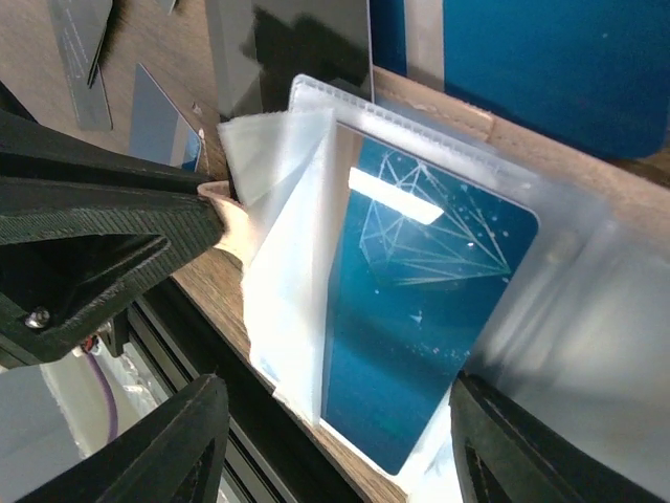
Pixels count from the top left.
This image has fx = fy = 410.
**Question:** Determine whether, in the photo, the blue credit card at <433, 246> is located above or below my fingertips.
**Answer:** above

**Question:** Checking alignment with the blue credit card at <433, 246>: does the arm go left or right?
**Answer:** right

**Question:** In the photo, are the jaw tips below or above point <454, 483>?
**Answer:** above

